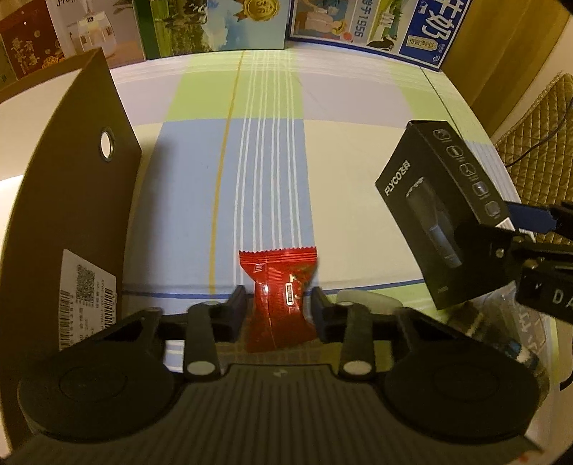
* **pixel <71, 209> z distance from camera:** 11.0 cm
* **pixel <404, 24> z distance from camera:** 29.5 cm
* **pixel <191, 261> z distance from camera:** 18.7 cm
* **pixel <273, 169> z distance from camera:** 22.9 cm
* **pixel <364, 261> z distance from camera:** 19.9 cm
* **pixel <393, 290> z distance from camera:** 19.0 cm
